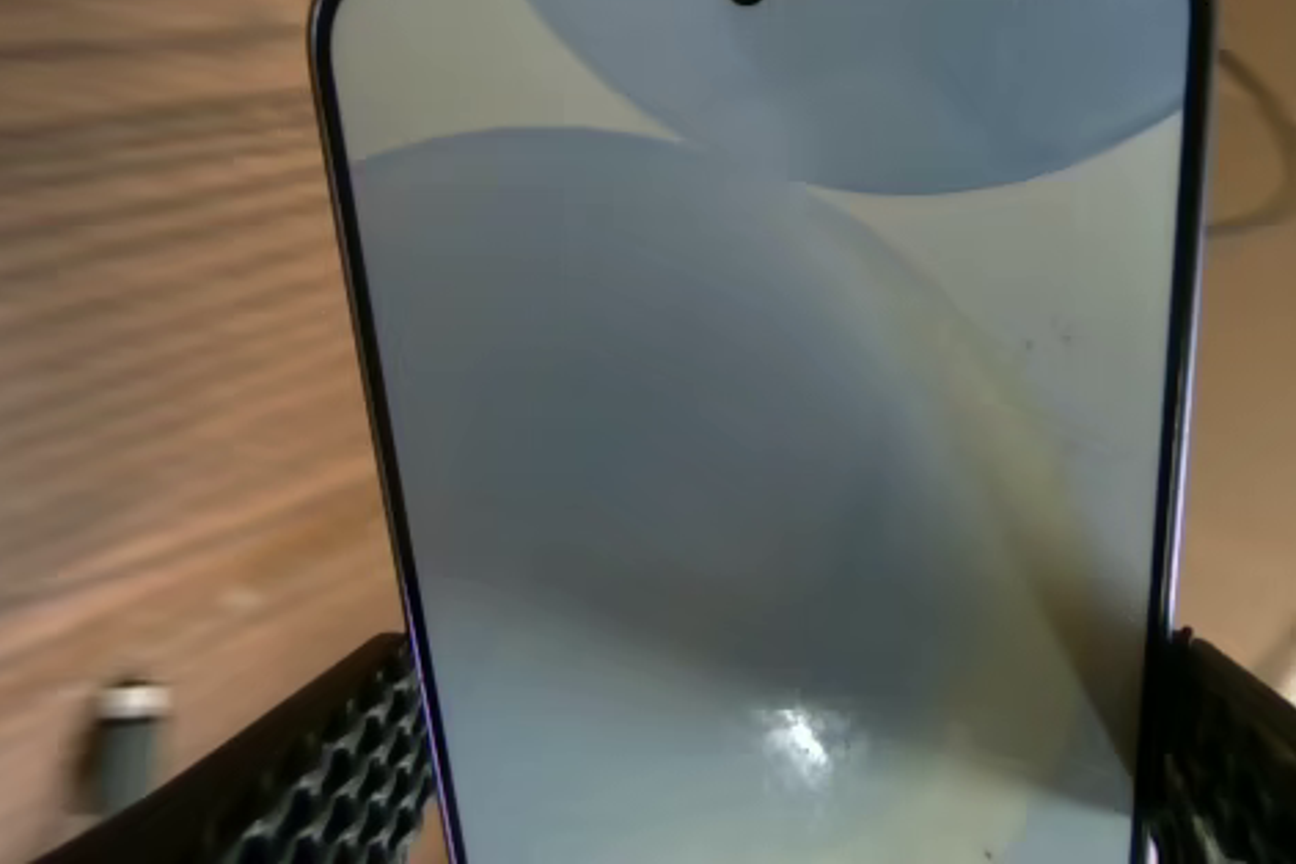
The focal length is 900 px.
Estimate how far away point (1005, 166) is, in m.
0.074
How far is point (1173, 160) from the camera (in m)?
0.073
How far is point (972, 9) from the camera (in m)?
0.071
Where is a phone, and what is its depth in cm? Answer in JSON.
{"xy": [766, 160], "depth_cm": 7.5}
